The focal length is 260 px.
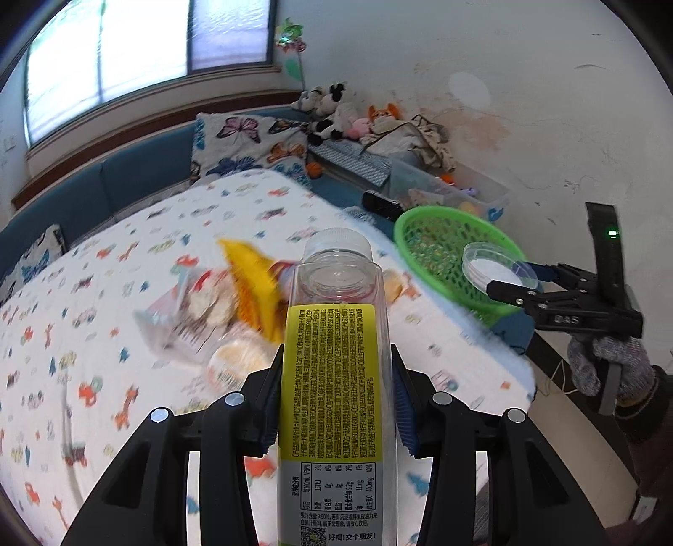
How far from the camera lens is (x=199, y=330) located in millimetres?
222

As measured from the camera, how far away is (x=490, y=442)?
0.060m

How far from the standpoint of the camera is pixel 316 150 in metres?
1.240

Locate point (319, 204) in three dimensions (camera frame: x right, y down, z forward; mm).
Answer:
(-29, -148, 455)

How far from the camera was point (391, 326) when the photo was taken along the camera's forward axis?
28.1 cm

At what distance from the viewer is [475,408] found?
21.4 centimetres

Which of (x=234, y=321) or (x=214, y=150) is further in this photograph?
(x=214, y=150)

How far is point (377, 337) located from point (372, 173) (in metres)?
1.082

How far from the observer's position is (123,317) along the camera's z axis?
253 millimetres

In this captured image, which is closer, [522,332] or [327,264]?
[327,264]

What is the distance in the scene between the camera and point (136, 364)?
0.704 ft

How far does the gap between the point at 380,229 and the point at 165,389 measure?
2.808ft

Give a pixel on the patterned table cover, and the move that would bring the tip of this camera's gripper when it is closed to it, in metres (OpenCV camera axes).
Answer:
[126, 261], offset (-0.344, -0.076, 0.194)

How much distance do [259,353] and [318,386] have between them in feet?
0.472

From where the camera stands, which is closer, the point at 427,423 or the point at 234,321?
the point at 427,423

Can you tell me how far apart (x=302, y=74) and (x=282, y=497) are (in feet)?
6.190

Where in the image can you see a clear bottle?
[337,378]

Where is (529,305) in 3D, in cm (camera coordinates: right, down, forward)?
(15.8, 1.6, 16.7)

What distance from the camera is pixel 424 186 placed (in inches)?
32.07
